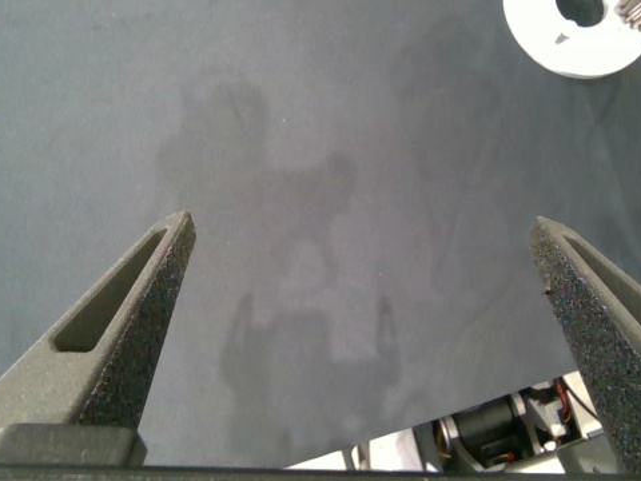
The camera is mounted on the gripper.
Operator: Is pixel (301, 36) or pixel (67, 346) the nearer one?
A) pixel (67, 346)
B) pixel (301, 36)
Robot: A
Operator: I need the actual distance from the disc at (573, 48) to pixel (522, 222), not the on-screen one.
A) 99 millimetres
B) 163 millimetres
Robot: B
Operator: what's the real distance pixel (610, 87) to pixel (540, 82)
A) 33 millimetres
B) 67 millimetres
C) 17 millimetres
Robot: B
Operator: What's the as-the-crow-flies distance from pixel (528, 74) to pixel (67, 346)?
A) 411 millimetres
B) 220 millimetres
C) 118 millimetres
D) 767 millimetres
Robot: A
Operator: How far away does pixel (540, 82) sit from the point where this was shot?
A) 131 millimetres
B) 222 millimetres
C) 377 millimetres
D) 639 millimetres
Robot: C
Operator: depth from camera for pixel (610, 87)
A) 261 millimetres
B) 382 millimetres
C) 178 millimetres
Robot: B
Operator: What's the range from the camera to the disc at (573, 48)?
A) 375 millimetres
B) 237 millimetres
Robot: A
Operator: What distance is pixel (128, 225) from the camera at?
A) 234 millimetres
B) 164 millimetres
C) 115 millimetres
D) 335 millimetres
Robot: D
